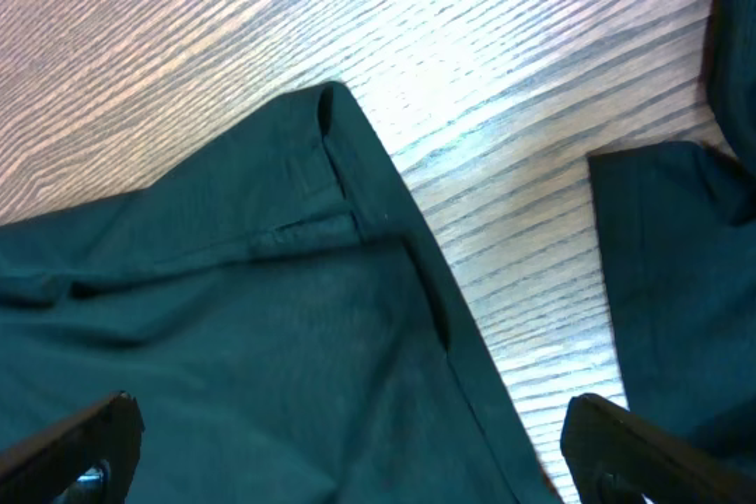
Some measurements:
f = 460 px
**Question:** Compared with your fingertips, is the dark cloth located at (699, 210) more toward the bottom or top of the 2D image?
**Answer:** The dark cloth located at (699, 210) is nearer the top of the 2D image than the fingertips.

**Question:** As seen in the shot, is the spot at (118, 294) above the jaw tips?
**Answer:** Yes.

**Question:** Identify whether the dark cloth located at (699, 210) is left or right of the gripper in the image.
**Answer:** From what I can see, right.

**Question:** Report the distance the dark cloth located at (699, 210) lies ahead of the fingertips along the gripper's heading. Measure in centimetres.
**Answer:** The dark cloth located at (699, 210): 10.6 centimetres.

